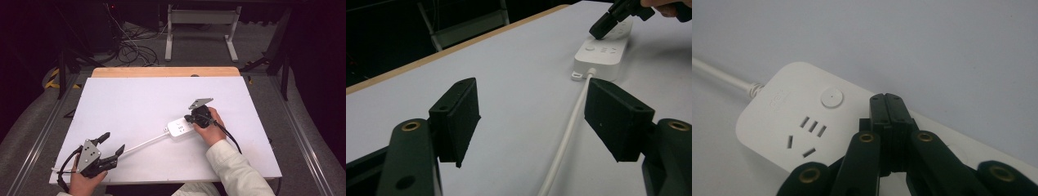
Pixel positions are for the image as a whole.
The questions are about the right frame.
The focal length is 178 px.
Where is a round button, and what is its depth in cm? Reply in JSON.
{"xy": [831, 98], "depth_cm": 11.7}
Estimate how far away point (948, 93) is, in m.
0.16
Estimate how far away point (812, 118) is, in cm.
11.1
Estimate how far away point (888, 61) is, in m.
0.17
